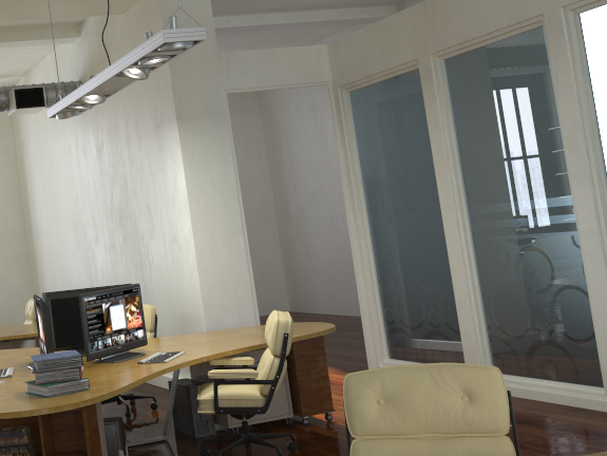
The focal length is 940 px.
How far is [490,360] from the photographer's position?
880 centimetres

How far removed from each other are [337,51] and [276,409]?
3.93m

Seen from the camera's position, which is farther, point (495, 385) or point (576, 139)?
point (576, 139)

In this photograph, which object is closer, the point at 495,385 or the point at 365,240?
the point at 495,385

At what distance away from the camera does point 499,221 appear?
8486 mm

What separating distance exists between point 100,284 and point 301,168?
18.3ft

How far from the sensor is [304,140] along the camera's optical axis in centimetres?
1643

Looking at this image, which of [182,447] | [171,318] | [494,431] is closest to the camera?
[494,431]

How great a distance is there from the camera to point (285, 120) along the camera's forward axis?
16878mm

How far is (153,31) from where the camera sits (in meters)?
9.48

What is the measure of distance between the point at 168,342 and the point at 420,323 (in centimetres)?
263

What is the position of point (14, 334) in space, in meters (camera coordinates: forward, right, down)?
(10.36, -3.22, 1.24)

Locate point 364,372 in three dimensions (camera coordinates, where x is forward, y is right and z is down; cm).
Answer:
(413, 23, 59)

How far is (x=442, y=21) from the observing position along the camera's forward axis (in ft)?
28.2

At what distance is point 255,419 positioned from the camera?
7.79 m

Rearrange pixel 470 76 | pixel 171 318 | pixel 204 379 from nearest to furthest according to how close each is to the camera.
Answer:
1. pixel 204 379
2. pixel 470 76
3. pixel 171 318

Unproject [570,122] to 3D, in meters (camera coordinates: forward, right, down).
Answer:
(7.61, 1.86, -0.78)

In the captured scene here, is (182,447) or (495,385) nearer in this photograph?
(495,385)

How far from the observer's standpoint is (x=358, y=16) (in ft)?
44.6

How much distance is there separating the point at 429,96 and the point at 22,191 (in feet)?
27.7

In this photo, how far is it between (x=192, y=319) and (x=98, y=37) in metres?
3.73

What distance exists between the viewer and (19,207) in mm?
15215

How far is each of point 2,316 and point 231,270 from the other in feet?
23.0
